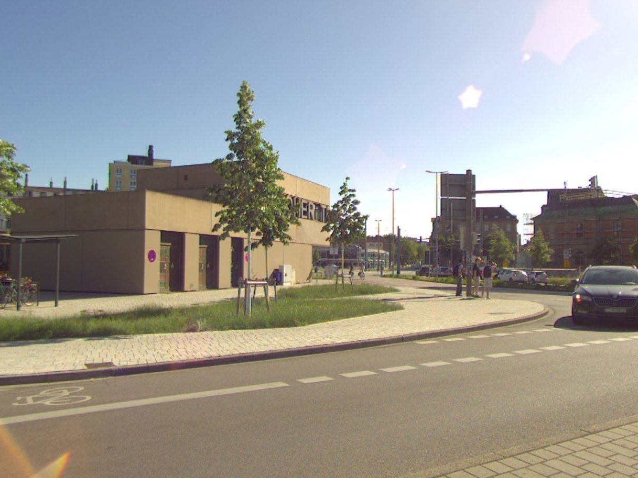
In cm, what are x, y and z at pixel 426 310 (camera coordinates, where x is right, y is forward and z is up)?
(319, 1530, -203)

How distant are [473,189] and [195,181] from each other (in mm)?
17035

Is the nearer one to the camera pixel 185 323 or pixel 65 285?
pixel 185 323

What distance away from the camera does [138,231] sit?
2307cm

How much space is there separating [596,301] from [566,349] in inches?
201

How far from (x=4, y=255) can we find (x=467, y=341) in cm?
2503

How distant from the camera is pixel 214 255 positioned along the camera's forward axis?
28387mm

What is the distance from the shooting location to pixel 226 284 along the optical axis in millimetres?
29271

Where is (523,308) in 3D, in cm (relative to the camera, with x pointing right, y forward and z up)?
(614, 1560, -202)

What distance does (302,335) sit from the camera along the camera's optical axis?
9784 mm

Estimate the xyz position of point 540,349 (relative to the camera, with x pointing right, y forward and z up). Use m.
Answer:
(3.65, 8.56, -1.76)

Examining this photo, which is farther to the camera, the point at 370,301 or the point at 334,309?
the point at 370,301

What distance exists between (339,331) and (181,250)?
16980 millimetres

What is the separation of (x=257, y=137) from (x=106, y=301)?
31.2 feet

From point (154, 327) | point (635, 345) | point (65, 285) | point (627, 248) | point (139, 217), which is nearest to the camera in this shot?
point (635, 345)

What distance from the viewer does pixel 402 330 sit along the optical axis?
10316 mm

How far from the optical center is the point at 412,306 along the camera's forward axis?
57.3 feet

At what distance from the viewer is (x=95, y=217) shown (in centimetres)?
2419

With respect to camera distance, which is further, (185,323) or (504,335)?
(185,323)

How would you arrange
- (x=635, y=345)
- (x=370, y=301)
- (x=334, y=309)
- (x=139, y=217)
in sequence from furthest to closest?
1. (x=139, y=217)
2. (x=370, y=301)
3. (x=334, y=309)
4. (x=635, y=345)

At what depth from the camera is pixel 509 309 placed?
15.4 metres

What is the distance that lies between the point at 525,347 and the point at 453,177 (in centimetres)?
1886

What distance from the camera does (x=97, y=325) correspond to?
11371 millimetres
